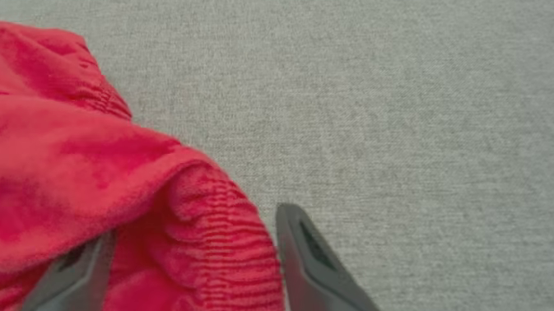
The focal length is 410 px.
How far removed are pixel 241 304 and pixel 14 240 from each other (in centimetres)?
5.5

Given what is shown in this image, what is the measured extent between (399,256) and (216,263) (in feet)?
0.234

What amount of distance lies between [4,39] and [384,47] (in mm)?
171

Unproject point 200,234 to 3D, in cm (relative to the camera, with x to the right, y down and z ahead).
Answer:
(-1.7, 1.8, 9.3)

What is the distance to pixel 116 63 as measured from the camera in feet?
0.642

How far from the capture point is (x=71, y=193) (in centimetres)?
8.2

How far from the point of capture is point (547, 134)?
185 mm

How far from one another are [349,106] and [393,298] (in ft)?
0.278

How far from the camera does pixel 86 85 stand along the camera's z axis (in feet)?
0.442

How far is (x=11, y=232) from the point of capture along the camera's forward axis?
0.276ft

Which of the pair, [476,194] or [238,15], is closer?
[476,194]

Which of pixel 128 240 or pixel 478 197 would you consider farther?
pixel 478 197

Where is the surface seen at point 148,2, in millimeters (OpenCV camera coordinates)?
(-78, -94, 245)

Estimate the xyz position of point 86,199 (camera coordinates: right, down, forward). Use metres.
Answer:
(-0.041, 0.009, 0.082)

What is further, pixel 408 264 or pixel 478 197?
pixel 478 197

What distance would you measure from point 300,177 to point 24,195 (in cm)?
9.9

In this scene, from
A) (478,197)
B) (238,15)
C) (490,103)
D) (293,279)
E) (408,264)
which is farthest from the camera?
(238,15)

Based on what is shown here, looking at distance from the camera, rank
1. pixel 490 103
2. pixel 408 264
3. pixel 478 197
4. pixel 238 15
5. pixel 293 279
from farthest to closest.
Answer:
pixel 238 15 > pixel 490 103 > pixel 478 197 > pixel 408 264 > pixel 293 279

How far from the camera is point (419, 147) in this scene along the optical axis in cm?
17.3

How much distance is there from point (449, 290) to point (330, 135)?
70 millimetres

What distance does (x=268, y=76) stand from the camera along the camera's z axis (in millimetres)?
196

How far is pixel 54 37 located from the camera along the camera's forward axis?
0.478 feet

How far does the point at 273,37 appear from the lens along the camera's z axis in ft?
0.724
